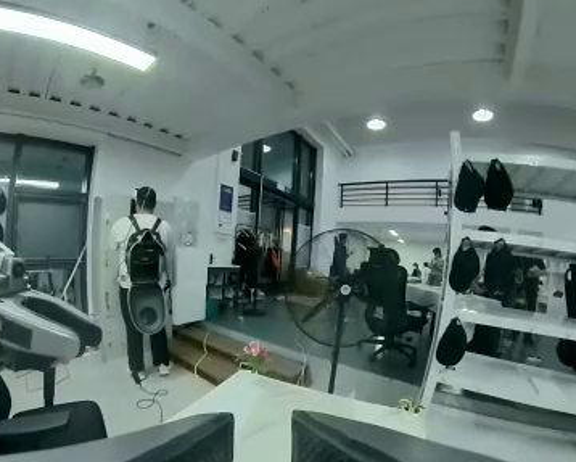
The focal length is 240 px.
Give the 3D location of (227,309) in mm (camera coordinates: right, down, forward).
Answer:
(-944, 1209, 3566)

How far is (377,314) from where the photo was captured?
213.6 centimetres

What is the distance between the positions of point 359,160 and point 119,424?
729.9 centimetres

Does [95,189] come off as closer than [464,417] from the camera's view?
No

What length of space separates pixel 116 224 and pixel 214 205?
176.2 cm

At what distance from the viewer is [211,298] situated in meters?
3.300

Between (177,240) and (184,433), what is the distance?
3.191 m

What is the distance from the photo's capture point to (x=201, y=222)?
3530 mm

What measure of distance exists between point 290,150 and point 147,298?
4.819m

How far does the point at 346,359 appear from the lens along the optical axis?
79.46 inches

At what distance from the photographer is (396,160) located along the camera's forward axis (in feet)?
20.510

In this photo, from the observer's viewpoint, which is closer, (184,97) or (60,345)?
(60,345)

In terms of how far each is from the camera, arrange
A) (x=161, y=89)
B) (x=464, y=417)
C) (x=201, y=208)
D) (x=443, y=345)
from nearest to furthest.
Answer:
1. (x=443, y=345)
2. (x=464, y=417)
3. (x=161, y=89)
4. (x=201, y=208)

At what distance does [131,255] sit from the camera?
1793 mm

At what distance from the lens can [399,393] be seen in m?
1.596

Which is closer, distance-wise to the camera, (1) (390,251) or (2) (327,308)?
(2) (327,308)

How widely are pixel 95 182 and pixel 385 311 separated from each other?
3.292 metres

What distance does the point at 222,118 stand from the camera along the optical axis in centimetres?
275.1

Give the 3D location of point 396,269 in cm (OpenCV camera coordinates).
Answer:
(89.8, 28.9, 192.2)

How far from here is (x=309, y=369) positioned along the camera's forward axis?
2024 mm

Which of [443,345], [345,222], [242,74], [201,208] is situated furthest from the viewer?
[345,222]

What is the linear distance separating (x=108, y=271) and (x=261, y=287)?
8.995 ft

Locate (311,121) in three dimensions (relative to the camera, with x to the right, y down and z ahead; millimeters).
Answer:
(237, -1098, 2450)
